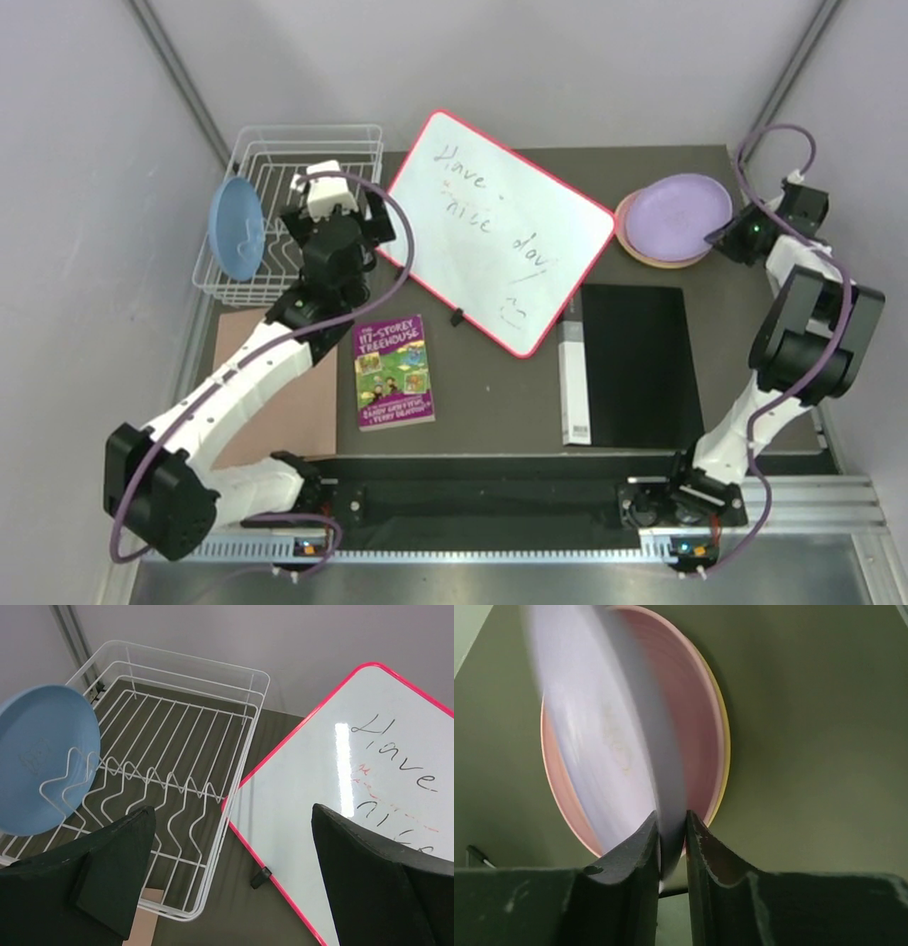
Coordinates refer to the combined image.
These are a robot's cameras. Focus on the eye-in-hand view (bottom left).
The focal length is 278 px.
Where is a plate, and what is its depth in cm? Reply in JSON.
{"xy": [42, 761], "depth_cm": 36.8}
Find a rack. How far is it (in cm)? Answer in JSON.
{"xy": [213, 711], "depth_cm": 56.4}
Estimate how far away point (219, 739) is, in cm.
52.5
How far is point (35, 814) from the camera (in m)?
0.364
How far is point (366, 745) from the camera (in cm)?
34.8
